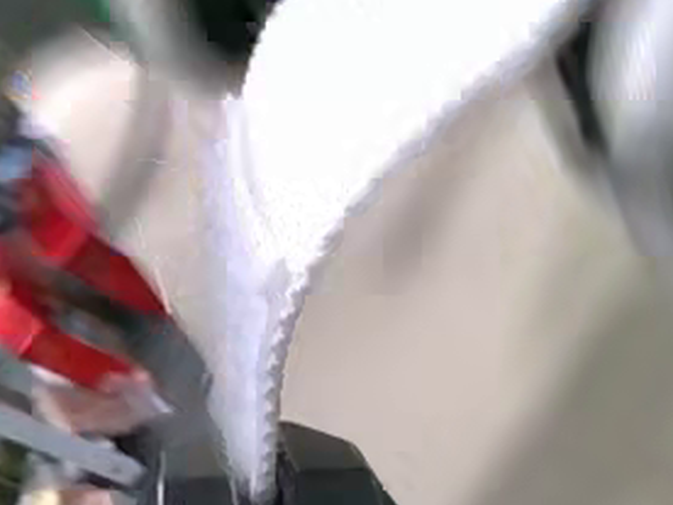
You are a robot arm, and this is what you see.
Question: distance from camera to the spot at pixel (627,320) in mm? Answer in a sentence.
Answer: Its depth is about 143 millimeters.

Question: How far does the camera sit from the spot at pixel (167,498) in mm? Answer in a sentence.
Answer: The camera is 73 millimeters from the spot at pixel (167,498).

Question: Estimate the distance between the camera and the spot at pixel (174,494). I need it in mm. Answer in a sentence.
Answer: It's roughly 74 millimeters from the lens.

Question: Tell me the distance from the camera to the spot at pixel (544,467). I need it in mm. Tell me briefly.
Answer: Roughly 143 millimeters from the viewpoint.

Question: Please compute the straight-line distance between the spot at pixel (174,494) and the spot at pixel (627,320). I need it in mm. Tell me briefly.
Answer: Roughly 88 millimeters.

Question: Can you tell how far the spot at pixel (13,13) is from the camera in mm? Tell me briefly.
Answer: Close to 202 millimeters.

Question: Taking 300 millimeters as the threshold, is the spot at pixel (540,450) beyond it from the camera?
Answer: no

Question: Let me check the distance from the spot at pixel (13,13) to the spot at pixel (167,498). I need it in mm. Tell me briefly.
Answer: Close to 156 millimeters.

